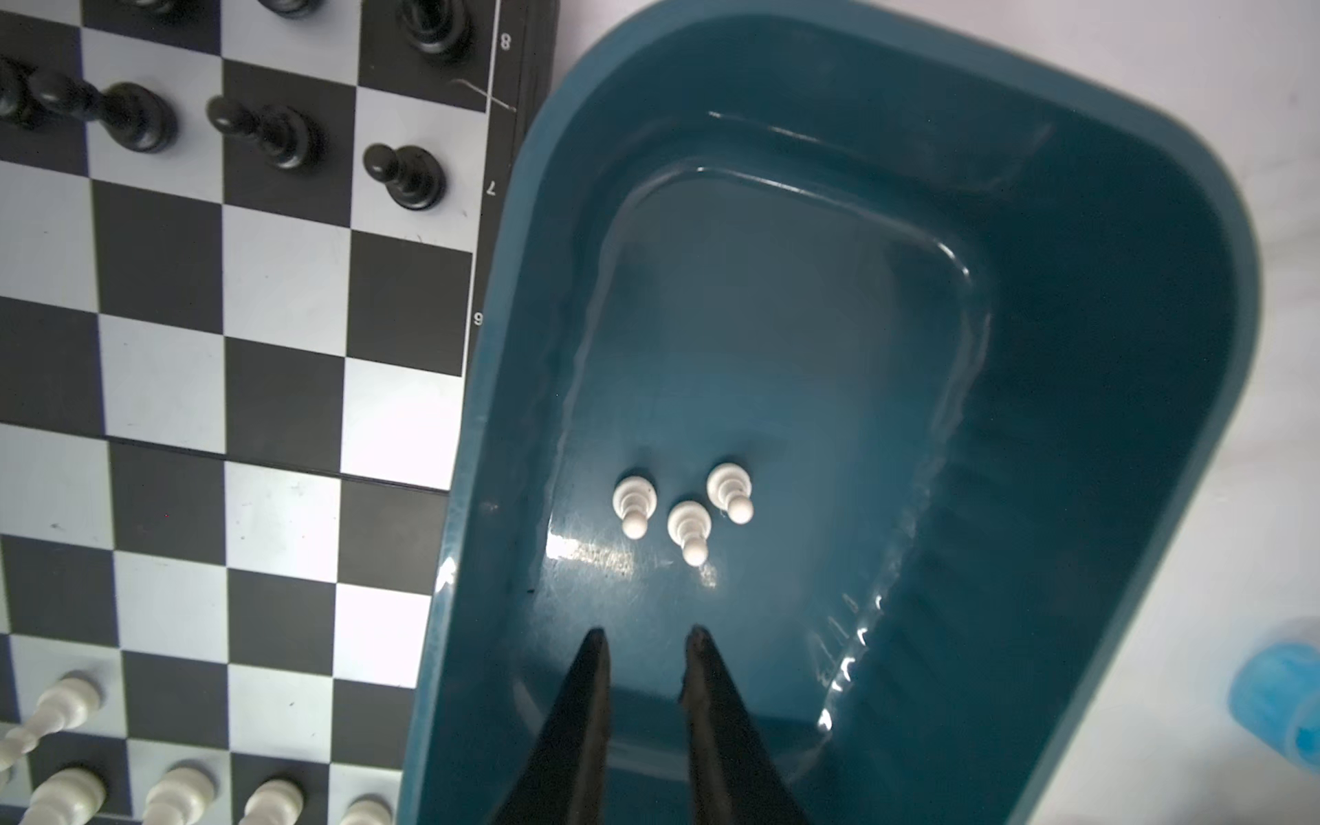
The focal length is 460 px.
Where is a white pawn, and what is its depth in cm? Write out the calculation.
Position in the image: (689, 520)
Opposite edges: (684, 560), (692, 500)
Apparent size = sqrt((692 - 684)**2 + (560 - 500)**2) = 61 px
Real size ~ 2.2 cm
Depth = focal length * real size / apparent size = 460 * 2.2 / 61 = 16.6 cm
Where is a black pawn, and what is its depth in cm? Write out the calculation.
Position in the image: (405, 167)
Opposite edges: (379, 144), (437, 201)
Apparent size = sqrt((437 - 379)**2 + (201 - 144)**2) = 81 px
Real size ~ 2.0 cm
Depth = focal length * real size / apparent size = 460 * 2.0 / 81 = 11.4 cm
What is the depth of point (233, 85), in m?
0.125
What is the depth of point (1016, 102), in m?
0.092
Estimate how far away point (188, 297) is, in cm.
13.6
